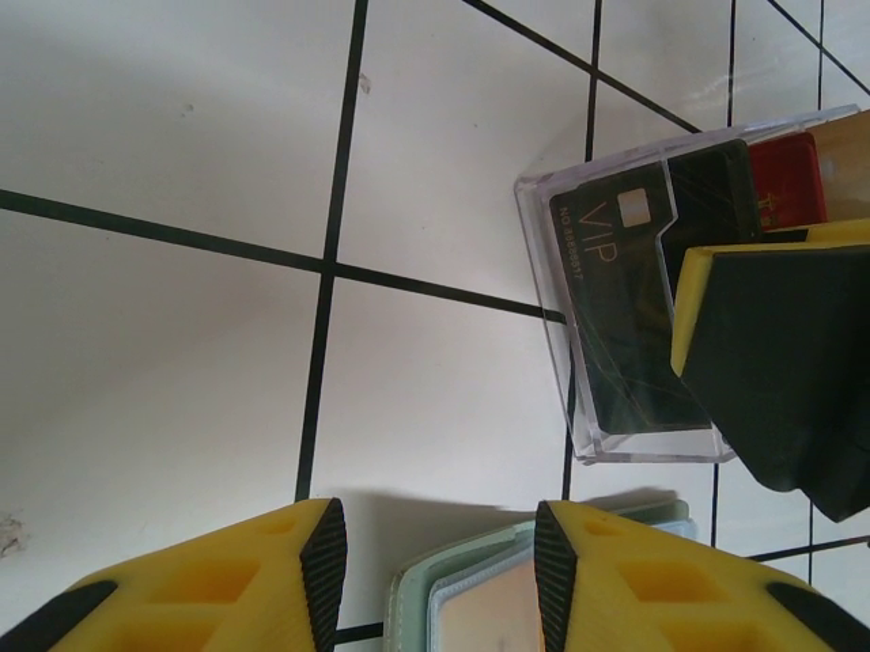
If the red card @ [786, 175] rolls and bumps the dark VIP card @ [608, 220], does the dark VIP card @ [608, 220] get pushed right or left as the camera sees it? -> left
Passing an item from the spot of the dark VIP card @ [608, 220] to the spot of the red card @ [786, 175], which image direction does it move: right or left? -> right
